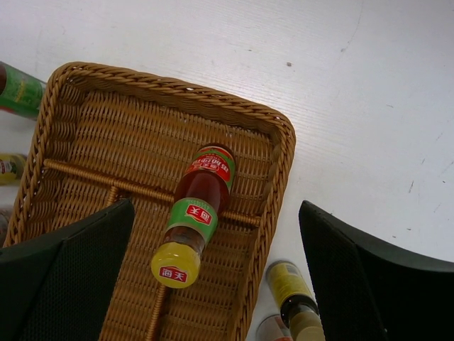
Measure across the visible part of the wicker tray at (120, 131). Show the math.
Real size: about 29.2 cm
Opposite edges: (23, 178), (269, 244)
Size in the image = sqrt((269 - 23)^2 + (244 - 178)^2) = 255 px
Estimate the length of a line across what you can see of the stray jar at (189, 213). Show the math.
Real size: about 4.0 cm
Opposite edges: (172, 206), (216, 224)
Size in the image = sqrt((216 - 172)^2 + (224 - 206)^2) = 48 px
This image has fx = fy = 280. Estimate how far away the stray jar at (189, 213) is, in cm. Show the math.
Depth = focal length * real size / size in the image = 280 * 4.0 / 48 = 23.3 cm
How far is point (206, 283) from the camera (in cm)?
36.2
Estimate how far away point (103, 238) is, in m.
0.114
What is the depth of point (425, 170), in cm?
36.1
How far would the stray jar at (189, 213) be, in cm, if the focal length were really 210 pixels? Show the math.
Depth = focal length * real size / size in the image = 210 * 4.0 / 48 = 17.5 cm
